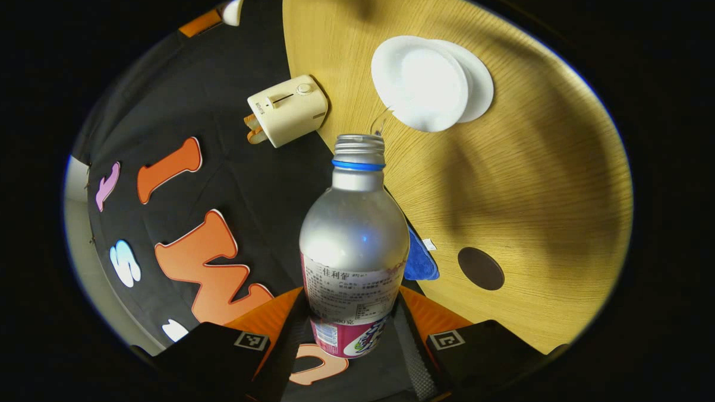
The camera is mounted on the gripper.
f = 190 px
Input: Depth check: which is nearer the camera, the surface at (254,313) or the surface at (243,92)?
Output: surface at (254,313)
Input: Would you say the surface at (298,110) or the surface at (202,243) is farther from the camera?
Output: surface at (202,243)
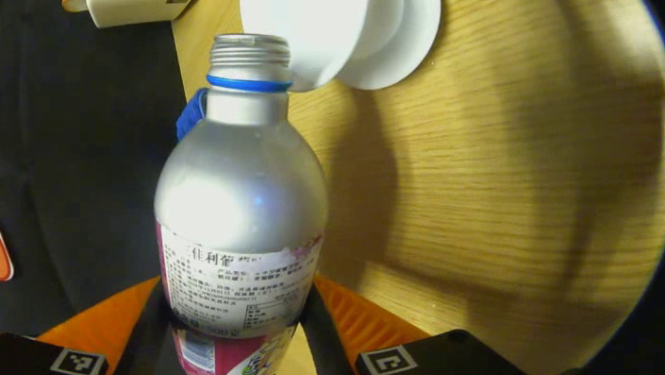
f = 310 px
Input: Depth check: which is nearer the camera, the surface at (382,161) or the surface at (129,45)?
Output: surface at (382,161)
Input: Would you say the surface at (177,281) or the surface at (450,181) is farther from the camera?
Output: surface at (450,181)
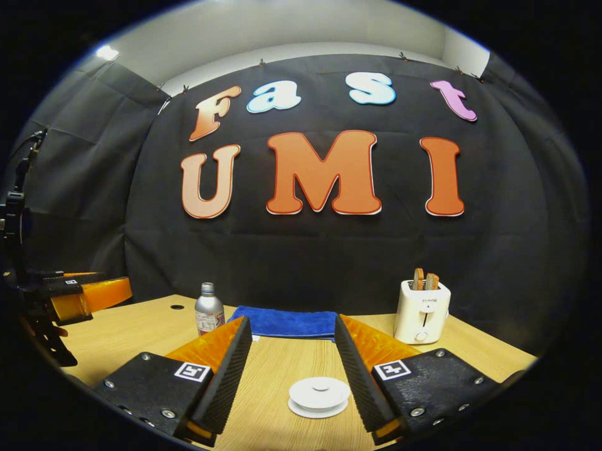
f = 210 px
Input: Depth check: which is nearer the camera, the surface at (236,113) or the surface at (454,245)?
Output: surface at (454,245)
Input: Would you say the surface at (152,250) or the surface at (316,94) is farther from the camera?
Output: surface at (152,250)
